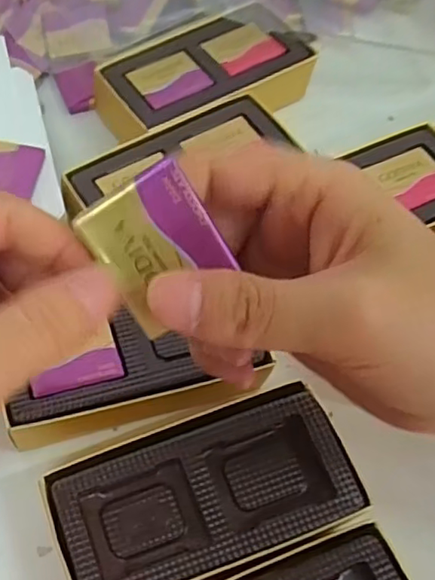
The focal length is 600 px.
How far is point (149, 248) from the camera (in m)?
0.159
